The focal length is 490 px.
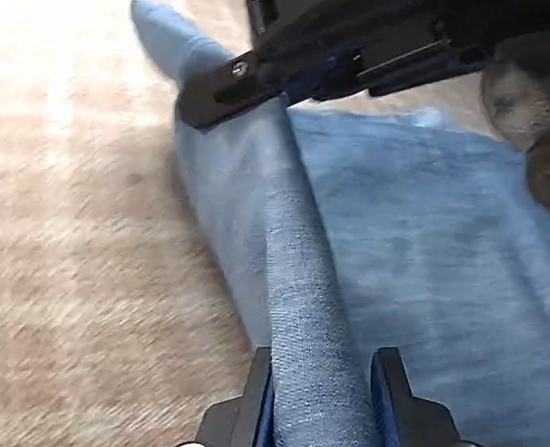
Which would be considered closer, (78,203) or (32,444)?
(32,444)

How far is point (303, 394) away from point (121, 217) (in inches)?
6.05

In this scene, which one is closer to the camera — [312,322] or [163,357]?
[312,322]

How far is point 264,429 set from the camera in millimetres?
86

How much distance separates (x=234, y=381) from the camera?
0.593 ft

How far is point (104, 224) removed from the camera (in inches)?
8.41

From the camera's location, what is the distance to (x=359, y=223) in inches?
10.03

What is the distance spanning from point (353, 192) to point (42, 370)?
18.1 cm

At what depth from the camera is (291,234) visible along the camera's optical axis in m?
0.119

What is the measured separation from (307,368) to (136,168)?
0.596 feet

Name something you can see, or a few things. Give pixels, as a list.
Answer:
- pants (418,249)

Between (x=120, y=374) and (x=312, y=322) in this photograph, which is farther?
(x=120, y=374)

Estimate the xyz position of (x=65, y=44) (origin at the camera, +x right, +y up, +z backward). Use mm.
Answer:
(-151, 126, -313)

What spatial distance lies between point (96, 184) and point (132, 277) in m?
0.058

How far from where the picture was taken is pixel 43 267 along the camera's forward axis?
0.182 metres

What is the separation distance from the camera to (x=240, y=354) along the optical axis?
0.190m

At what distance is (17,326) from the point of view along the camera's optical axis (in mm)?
160

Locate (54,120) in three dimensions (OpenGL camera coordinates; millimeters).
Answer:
(-123, 57, -251)
